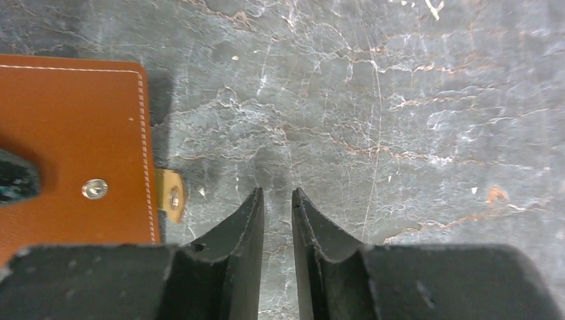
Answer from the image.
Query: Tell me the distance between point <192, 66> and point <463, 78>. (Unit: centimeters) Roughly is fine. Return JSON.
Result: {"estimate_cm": 18}
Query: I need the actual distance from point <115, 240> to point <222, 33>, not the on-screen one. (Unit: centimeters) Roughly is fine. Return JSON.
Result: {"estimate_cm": 12}
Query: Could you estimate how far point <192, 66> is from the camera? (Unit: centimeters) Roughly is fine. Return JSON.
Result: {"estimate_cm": 15}
